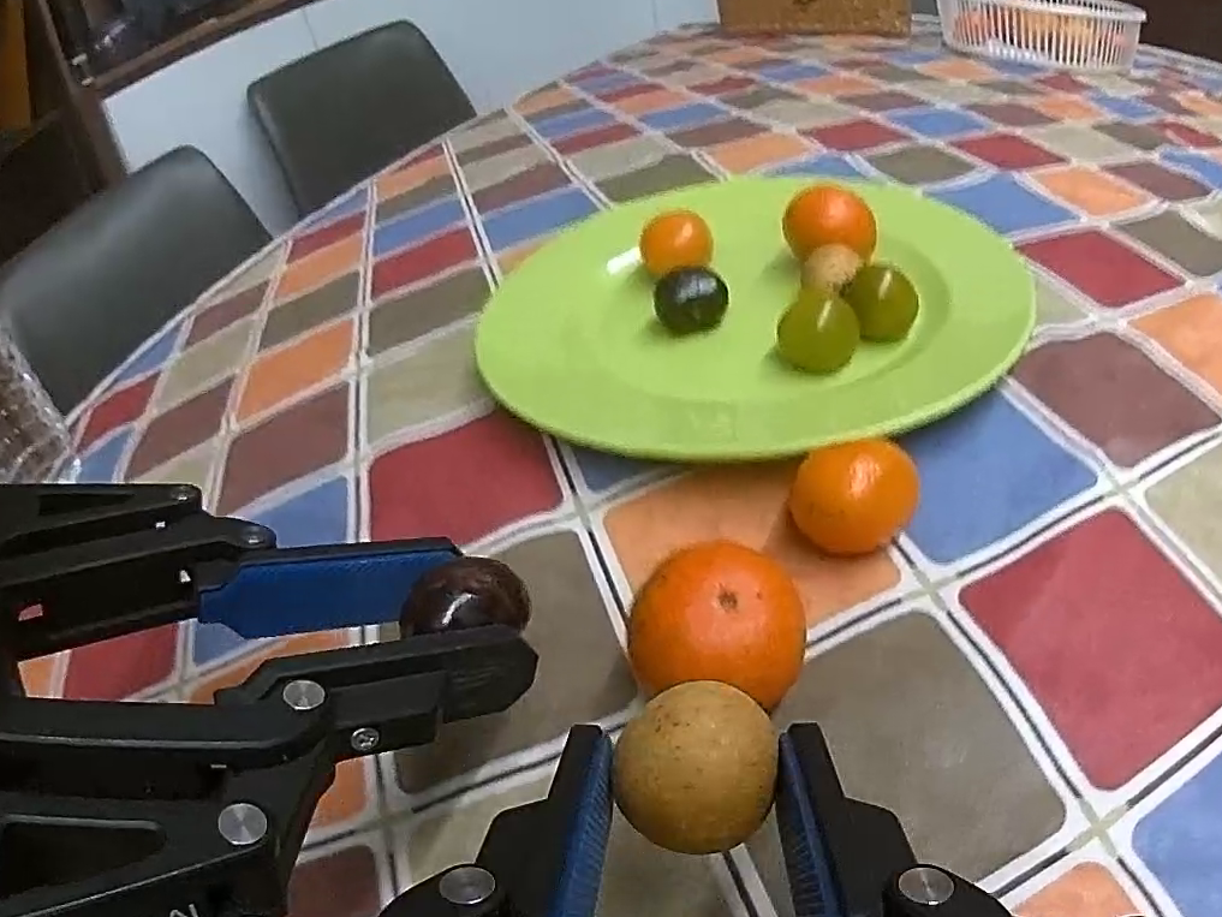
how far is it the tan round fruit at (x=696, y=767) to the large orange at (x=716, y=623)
The distance is about 5.2cm.
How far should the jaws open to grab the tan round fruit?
About 2.5cm across.
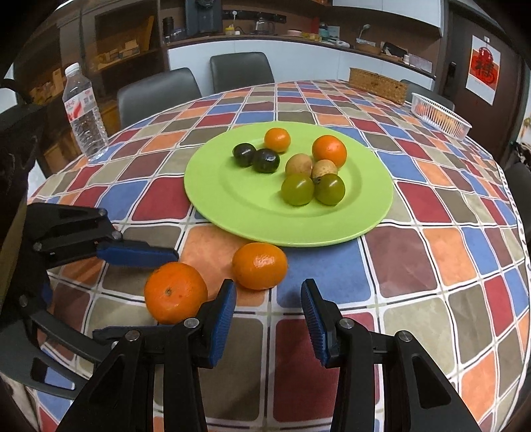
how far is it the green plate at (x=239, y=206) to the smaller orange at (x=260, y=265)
The distance is about 6.5cm.
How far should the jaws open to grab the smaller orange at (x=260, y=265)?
About 3.5cm across.
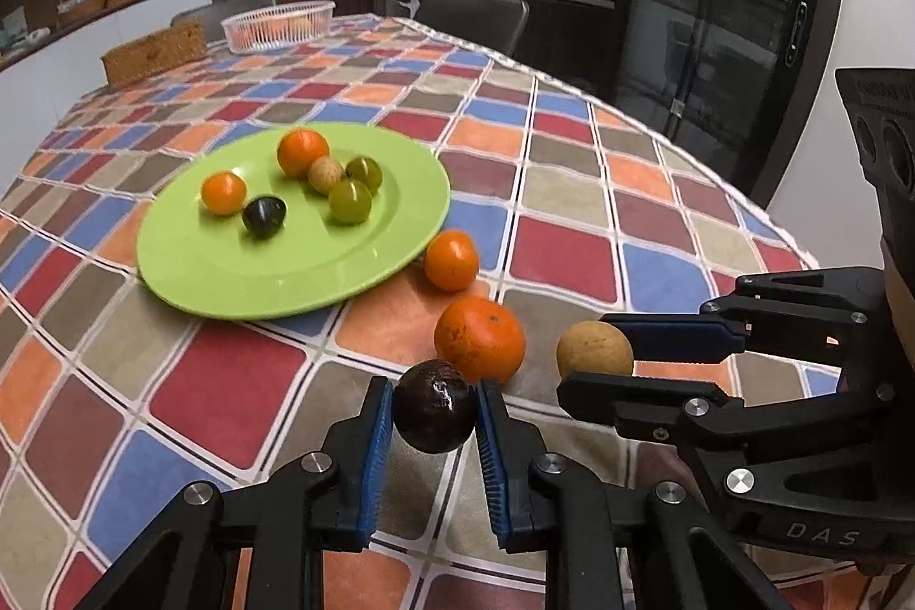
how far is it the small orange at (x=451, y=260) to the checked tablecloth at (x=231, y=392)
The distance is about 12.8cm.
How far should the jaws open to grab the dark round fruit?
About 2.8cm across.
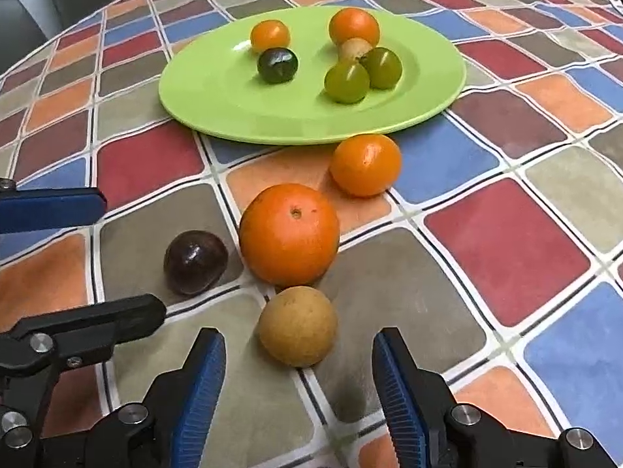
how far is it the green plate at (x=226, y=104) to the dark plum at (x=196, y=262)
The distance is about 13.5cm.
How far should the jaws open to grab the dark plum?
About 2.6cm across.
